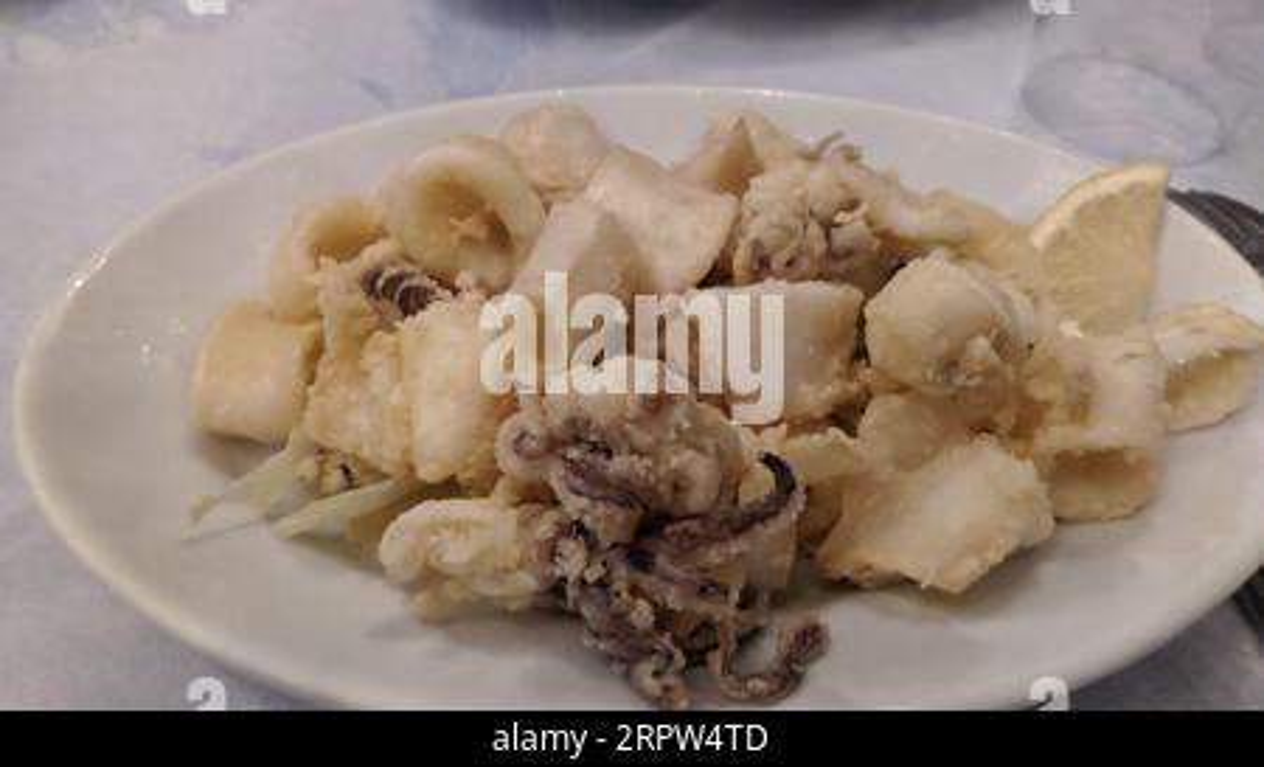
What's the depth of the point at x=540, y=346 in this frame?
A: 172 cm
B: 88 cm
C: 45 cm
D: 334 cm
C
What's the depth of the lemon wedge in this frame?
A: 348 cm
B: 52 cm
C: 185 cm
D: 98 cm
B
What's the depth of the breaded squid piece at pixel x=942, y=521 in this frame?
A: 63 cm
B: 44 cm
B
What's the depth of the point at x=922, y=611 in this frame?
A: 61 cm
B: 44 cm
B
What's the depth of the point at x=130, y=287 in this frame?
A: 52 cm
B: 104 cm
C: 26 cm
A
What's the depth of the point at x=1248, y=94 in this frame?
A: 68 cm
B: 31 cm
A
